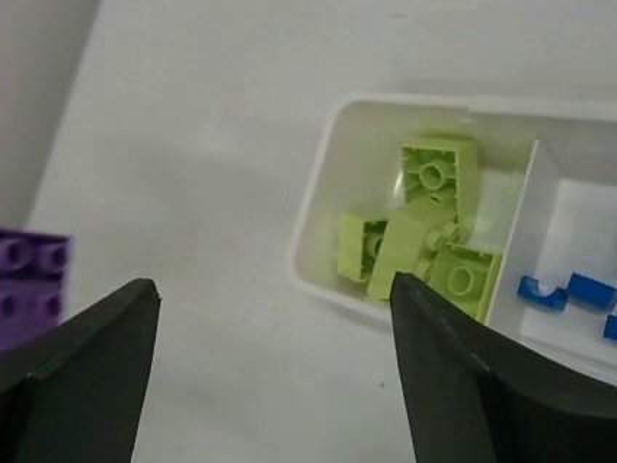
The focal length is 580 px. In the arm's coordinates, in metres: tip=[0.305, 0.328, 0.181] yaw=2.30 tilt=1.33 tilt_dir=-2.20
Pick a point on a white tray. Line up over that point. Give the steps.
White tray: at (563, 165)
Spot straight below the gripper: (504, 352)
Gap right in the image ≈ 0.044 m
Gap up in the image ≈ 0.075 m
Image right, in the arm's axes = (cos(yaw), sin(yaw)) = (cos(2.30), sin(2.30)) = (-0.666, 0.746)
Image up, in the arm's axes = (-sin(yaw), cos(yaw)) = (-0.746, -0.666)
Move = gap right × image right + gap up × image up = 0.044 × (-0.666, 0.746) + 0.075 × (-0.746, -0.666) = (-0.085, -0.017) m
Target = tip + move = (0.305, 0.328) + (-0.085, -0.017) = (0.220, 0.311) m
Distance to move = √((-0.085)² + (-0.017)²) = 0.087 m
Lined up before the move (within 0.02 m)? 0.087 ≥ 0.02, so no
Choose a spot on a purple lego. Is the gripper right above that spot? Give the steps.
Purple lego: at (5, 283)
Spot straight below the gripper: (504, 352)
Gap right in the image ≈ -0.076 m
Gap up in the image ≈ 0.006 m
Image right, in the arm's axes = (cos(yaw), sin(yaw)) = (cos(2.30), sin(2.30)) = (-0.666, 0.746)
Image up, in the arm's axes = (-sin(yaw), cos(yaw)) = (-0.746, -0.666)
Move = gap right × image right + gap up × image up = -0.076 × (-0.666, 0.746) + 0.006 × (-0.746, -0.666) = (0.046, -0.061) m
Target = tip + move = (0.305, 0.328) + (0.046, -0.061) = (0.351, 0.267) m
Distance to move = √(0.046² + (-0.061)²) = 0.076 m
Lined up (within 0.02 m)? 0.076 ≥ 0.02, so no
